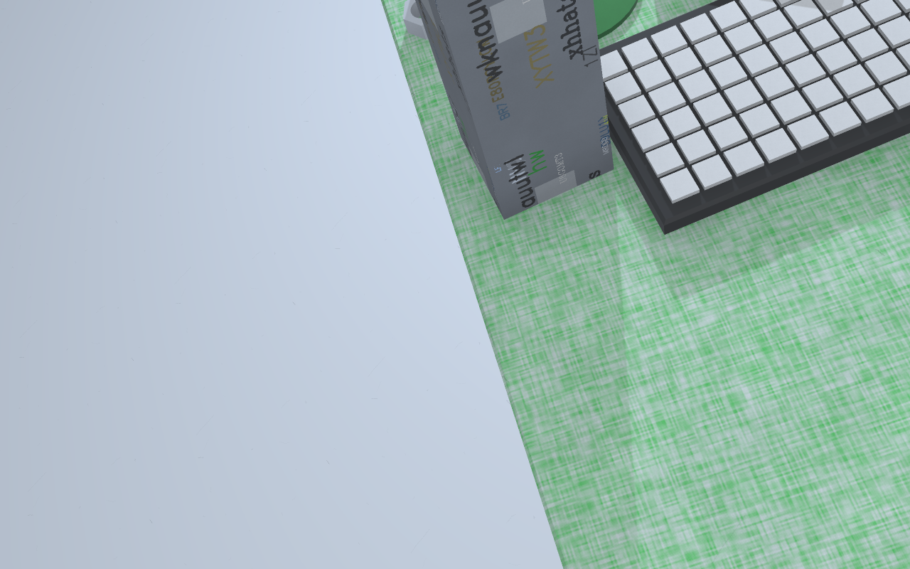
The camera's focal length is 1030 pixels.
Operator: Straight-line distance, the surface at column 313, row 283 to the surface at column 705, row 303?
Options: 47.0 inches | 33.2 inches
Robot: 33.2 inches
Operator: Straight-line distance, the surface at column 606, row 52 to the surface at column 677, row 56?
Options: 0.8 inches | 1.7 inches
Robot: 1.7 inches
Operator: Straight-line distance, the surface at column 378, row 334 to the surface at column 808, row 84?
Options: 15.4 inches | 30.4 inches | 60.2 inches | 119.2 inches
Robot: 30.4 inches
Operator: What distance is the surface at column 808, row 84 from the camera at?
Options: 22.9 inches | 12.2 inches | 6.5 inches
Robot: 22.9 inches
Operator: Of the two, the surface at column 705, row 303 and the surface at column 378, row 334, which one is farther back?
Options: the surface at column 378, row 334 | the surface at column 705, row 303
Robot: the surface at column 378, row 334
